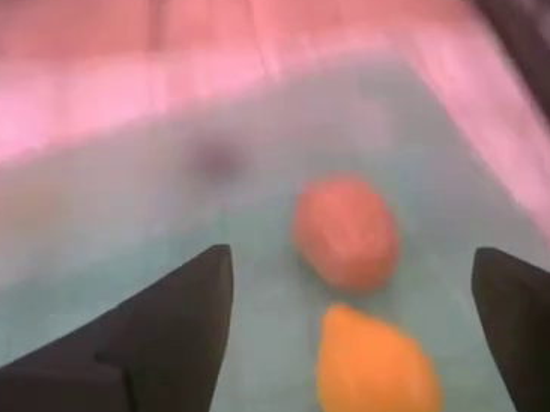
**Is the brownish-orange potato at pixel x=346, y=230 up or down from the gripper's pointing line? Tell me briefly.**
You'd move down.

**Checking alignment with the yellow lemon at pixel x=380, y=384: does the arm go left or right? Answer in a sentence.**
Horizontally, the yellow lemon at pixel x=380, y=384 is offset from the gripper to the right.

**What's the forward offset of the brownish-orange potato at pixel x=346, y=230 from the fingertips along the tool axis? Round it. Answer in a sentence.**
The forward distance from the fingertips along the gripper's axis to the brownish-orange potato at pixel x=346, y=230 is 9 centimetres.

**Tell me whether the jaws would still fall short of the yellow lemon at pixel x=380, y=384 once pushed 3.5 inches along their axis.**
nope

